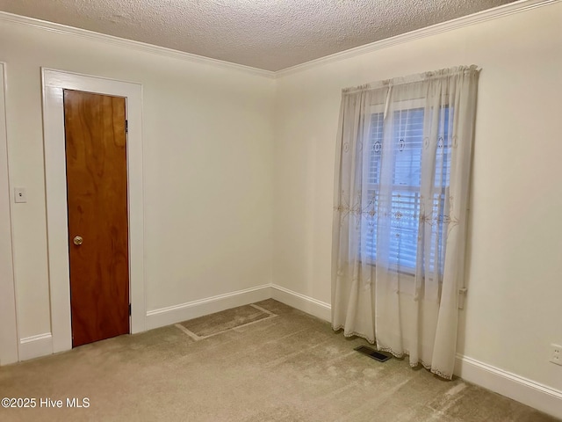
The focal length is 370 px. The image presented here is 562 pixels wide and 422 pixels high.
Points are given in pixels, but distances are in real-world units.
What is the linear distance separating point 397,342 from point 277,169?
88.7 inches

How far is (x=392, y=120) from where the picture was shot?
2984mm

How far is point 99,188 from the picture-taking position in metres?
3.15

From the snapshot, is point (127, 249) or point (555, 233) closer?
point (555, 233)

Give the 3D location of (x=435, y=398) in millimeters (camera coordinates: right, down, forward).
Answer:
(1035, 1252, 2480)

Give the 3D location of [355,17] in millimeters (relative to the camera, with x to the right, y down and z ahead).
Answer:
(526, -1372, 2631)

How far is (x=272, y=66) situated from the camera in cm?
393

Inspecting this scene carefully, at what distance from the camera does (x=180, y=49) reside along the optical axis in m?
3.43

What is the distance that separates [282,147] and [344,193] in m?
1.17

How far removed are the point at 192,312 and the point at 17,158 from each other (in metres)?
2.05

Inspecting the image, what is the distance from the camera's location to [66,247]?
3025 mm

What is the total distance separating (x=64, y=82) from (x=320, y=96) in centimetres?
226

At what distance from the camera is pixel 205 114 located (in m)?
3.73

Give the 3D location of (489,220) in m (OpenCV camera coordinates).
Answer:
(1.45, 0.06, 2.57)

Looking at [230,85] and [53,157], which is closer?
[53,157]

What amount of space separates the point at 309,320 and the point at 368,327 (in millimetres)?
710

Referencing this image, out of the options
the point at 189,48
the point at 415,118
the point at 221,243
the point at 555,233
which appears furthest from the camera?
the point at 221,243

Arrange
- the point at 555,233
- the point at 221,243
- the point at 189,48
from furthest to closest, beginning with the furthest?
the point at 221,243
the point at 189,48
the point at 555,233

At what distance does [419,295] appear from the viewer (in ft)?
9.44

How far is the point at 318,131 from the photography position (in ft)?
12.4

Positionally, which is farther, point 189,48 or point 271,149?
point 271,149

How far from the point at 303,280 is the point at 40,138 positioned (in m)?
2.75

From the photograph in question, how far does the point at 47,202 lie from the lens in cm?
291
